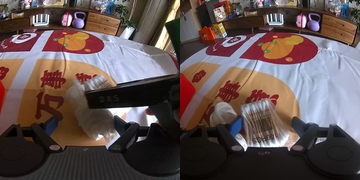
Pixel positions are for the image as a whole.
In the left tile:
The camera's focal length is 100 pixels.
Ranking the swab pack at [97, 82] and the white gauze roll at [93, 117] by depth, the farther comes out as the swab pack.
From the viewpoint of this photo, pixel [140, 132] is 8.2 cm away.
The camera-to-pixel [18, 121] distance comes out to 13.7 cm.
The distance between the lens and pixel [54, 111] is 16.5 cm.
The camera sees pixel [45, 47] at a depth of 28.8 cm.
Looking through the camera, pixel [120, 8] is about 124.6 cm away.
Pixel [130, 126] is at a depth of 8.9 cm.
